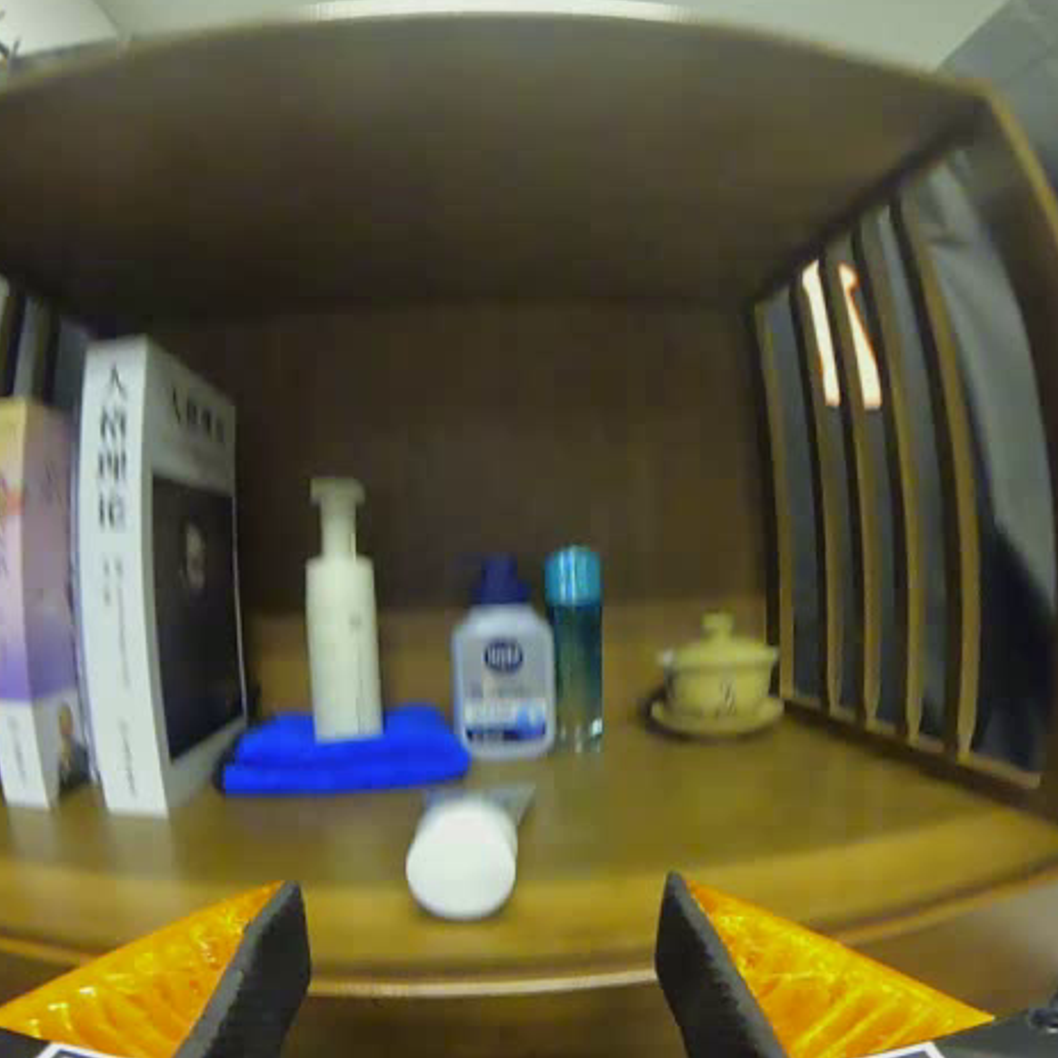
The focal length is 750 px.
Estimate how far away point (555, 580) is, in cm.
40.7
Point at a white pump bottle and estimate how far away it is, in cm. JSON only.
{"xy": [345, 600], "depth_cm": 42.3}
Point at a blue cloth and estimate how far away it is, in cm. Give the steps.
Pixel: (416, 755)
Endpoints: (229, 760), (459, 742)
Size in pixels = sqrt((459 - 229)**2 + (760 - 742)**2) = 231 px
True size ~ 11.7 cm
Distance from the camera = focal length * true size / size in pixels = 750 * 11.7 / 231 = 38.0 cm
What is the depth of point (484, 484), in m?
0.502
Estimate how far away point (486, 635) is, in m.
0.387
